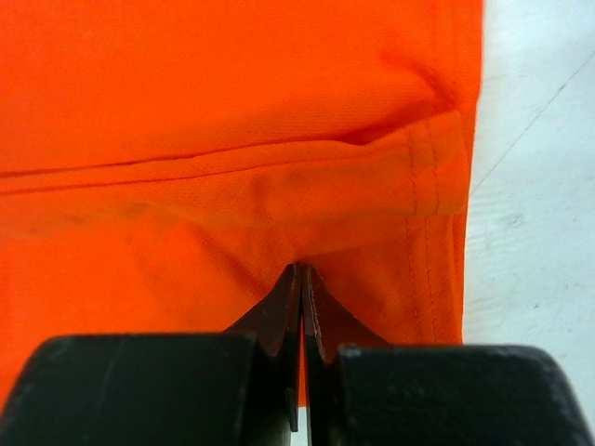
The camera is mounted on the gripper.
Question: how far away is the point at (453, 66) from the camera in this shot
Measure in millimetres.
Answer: 123

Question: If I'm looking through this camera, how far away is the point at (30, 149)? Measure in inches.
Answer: 5.5

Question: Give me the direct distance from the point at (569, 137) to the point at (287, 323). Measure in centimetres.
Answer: 12.4

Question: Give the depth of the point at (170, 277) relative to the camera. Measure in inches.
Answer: 6.0

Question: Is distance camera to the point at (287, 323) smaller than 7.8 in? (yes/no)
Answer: yes

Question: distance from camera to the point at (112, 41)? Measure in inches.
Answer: 5.0

